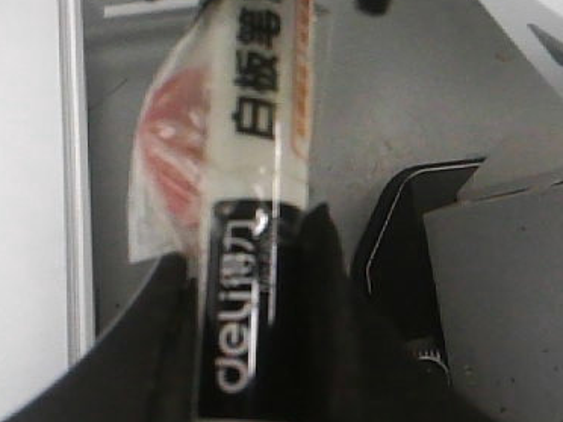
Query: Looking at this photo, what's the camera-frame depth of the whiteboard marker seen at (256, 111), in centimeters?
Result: 11.2
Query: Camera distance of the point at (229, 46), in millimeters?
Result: 114
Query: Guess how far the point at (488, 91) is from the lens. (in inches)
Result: 45.2
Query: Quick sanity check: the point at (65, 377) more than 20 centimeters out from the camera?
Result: No
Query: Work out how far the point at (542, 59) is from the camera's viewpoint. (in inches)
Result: 18.5
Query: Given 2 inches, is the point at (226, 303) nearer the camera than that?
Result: No
